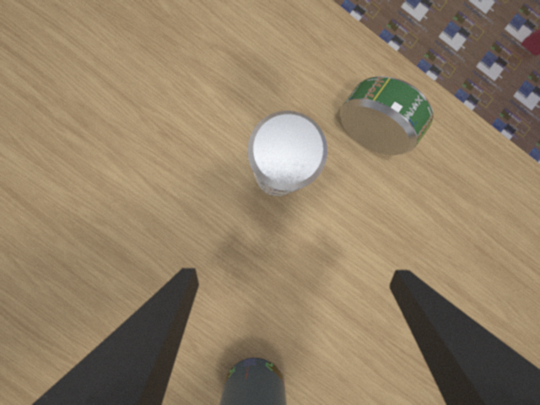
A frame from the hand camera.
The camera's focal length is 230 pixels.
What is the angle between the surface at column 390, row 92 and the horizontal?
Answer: approx. 23 degrees
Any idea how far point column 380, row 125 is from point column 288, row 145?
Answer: approx. 12.6 cm
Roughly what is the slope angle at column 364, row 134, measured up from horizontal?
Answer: approx. 90 degrees
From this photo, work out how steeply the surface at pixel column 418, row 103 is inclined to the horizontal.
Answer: approx. 12 degrees
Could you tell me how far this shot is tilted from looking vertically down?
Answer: approx. 1 degree
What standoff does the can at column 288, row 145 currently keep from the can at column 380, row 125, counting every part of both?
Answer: approx. 6.5 cm
